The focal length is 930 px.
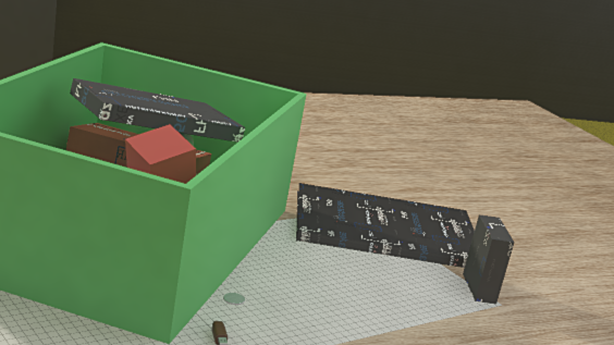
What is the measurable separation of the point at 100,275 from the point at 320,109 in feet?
2.983

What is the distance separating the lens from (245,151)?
1017 mm

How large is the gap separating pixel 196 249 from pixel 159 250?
0.049 m

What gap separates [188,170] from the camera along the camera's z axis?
1.005 metres

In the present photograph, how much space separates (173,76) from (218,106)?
0.241 feet

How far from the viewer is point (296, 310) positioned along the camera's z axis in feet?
3.403

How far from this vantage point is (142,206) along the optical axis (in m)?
0.887

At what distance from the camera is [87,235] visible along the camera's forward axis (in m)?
0.914

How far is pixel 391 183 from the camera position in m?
1.470

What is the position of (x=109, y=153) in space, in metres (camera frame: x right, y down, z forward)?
(-0.254, -0.024, 1.194)

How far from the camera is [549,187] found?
5.197ft

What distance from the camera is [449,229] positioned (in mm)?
1300

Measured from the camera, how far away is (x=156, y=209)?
88.4 cm

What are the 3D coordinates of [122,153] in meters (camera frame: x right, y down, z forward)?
(-0.236, -0.024, 1.190)

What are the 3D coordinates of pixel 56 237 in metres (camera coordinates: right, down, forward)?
(-0.251, 0.065, 0.925)
